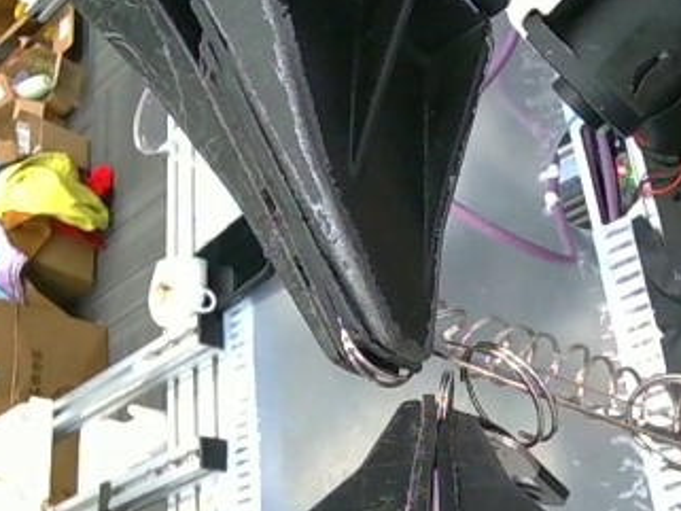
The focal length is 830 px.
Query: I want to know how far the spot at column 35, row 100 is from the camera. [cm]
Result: 308.4 cm
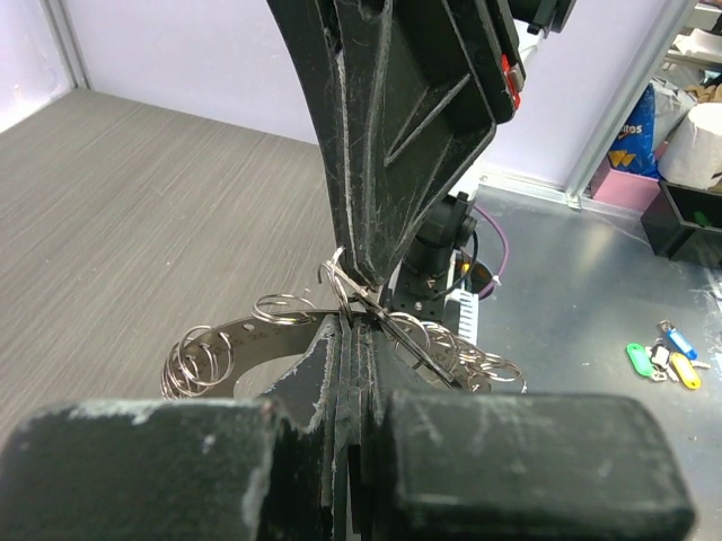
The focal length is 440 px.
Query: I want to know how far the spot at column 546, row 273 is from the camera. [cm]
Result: 68.3 cm
